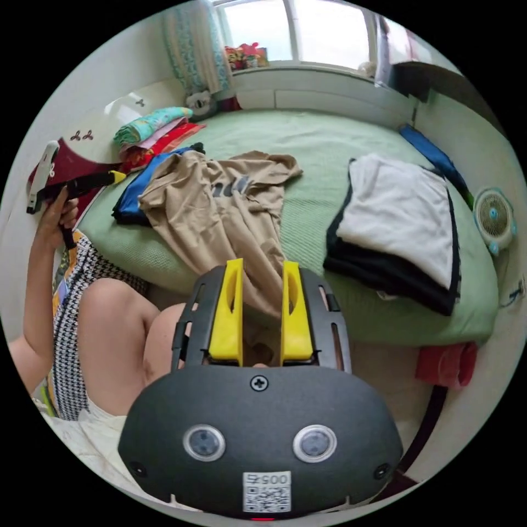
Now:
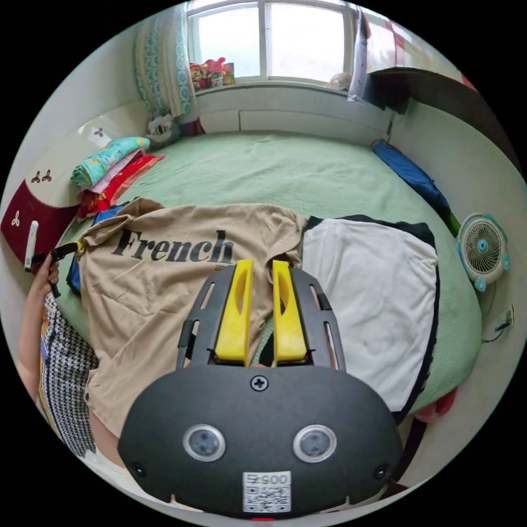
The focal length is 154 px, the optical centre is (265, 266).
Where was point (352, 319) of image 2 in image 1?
[391, 198]
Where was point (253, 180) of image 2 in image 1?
[299, 139]
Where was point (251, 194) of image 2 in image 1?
[299, 146]
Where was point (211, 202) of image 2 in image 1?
[266, 149]
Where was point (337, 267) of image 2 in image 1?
[375, 173]
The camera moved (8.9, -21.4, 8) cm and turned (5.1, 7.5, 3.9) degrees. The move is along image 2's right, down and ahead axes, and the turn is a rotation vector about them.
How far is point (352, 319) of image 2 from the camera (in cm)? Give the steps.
Match in image 1: (391, 198)
Lens distortion: too large to triangulate
Estimated depth ~ 20.4 cm
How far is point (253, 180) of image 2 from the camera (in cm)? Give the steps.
Match in image 1: (299, 139)
Lens distortion: too large to triangulate
Estimated depth ~ 56.8 cm
